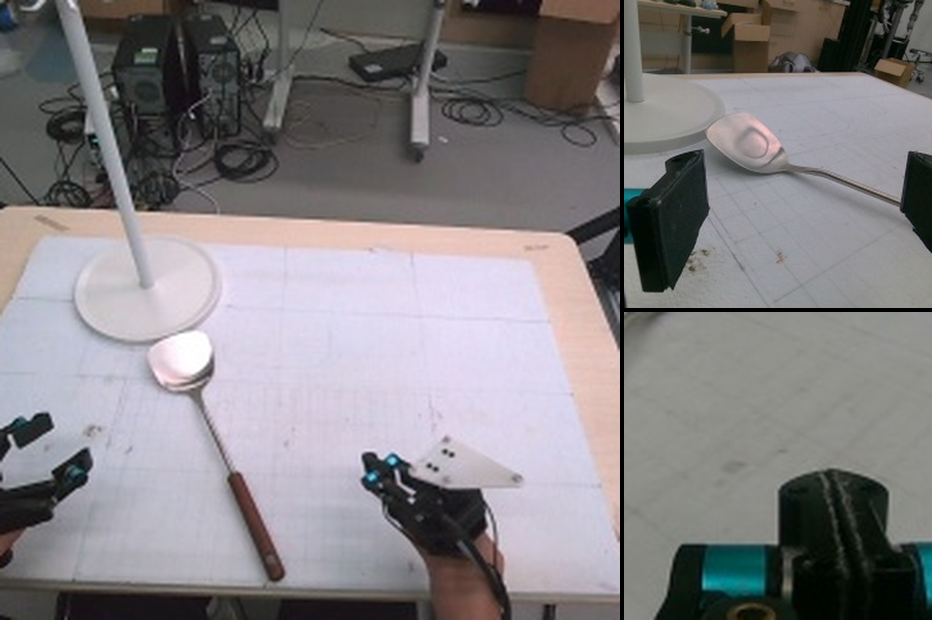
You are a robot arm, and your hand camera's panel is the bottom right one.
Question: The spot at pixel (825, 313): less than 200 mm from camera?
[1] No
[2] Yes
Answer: [1] No

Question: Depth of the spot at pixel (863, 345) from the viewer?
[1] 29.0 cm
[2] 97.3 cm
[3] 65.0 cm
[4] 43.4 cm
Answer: [1] 29.0 cm

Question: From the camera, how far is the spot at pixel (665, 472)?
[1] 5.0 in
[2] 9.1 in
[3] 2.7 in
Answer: [2] 9.1 in

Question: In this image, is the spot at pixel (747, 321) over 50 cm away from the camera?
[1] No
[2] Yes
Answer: [1] No

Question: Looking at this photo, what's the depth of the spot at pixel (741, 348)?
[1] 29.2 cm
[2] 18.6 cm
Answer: [1] 29.2 cm

